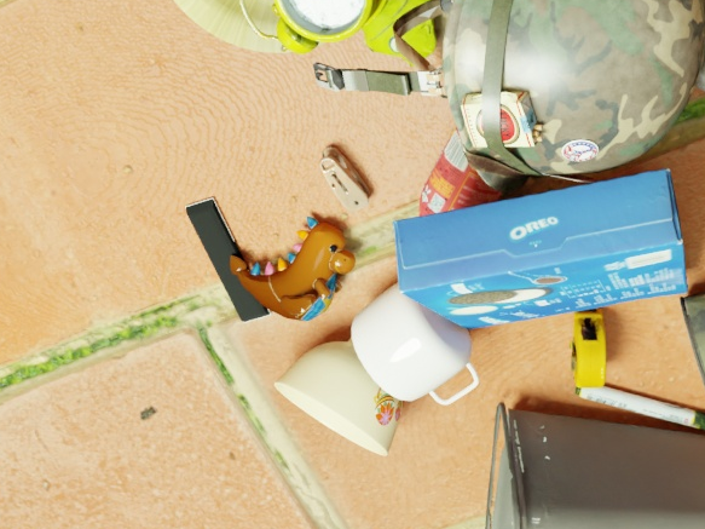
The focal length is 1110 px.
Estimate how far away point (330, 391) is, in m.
0.954
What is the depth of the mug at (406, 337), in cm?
96.1
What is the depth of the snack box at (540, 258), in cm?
85.2
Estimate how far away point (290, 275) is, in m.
0.933
